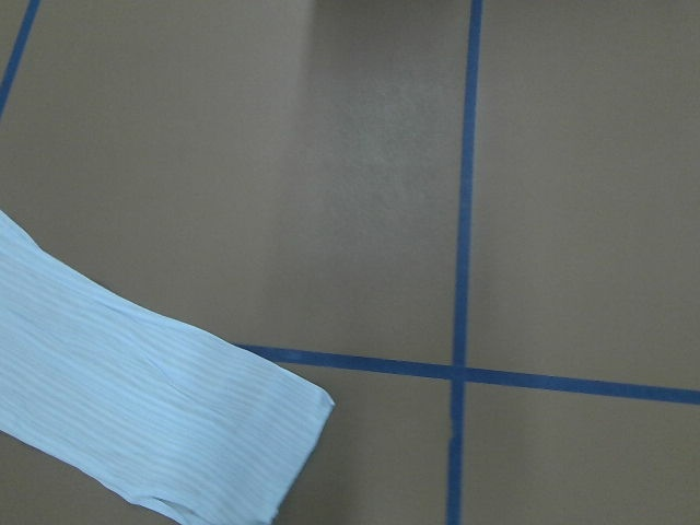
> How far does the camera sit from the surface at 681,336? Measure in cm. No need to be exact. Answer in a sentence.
Relative to the camera, the surface at 681,336 sits at a depth of 37 cm.
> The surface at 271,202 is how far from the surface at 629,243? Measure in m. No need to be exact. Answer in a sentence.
Between the surface at 629,243 and the surface at 271,202, the distance is 0.28 m.
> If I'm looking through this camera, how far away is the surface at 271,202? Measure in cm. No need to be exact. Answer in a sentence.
From the viewpoint of this photo, the surface at 271,202 is 40 cm away.
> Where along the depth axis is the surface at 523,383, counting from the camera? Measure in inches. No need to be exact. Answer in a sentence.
The surface at 523,383 appears at a camera distance of 14 in.
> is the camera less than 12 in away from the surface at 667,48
no
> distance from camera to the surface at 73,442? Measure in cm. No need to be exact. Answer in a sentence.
The estimated depth of the surface at 73,442 from the camera is 36 cm.
